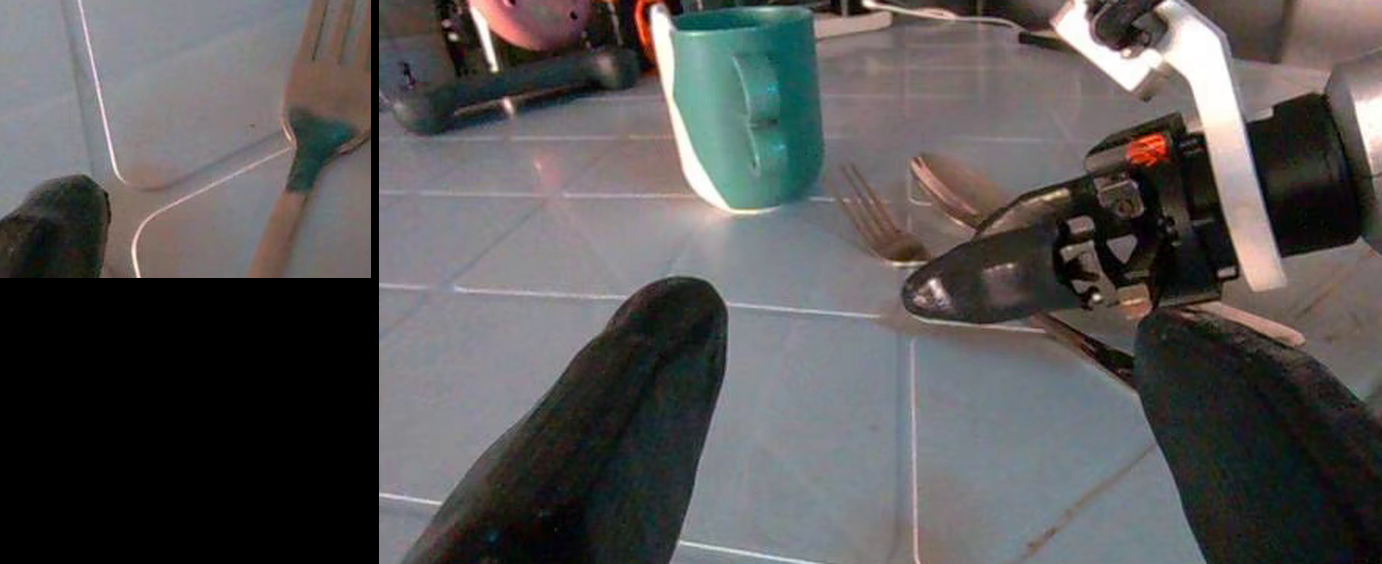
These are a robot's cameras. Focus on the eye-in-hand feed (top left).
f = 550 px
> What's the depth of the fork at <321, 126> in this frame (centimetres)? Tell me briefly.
Roughly 11.5 centimeters.
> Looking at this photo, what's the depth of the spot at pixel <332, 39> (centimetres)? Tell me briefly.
Depth: 12.8 centimeters.
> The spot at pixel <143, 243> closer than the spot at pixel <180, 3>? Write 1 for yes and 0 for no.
1
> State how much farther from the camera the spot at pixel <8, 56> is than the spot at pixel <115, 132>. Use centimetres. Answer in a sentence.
I'd say 2.3 centimeters.
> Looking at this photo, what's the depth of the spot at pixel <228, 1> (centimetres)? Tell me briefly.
Looks like 14.5 centimeters.
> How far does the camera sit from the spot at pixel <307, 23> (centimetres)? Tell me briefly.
13.3 centimeters.
